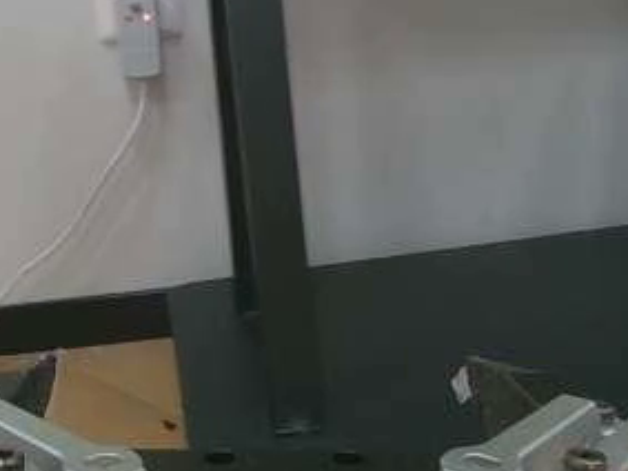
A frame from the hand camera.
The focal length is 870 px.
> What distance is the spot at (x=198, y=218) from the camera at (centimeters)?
97.8 cm.
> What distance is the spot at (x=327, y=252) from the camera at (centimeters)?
100.9 cm.
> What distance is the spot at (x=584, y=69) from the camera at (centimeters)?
99.2 cm.
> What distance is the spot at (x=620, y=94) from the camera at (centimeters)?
101.1 cm.
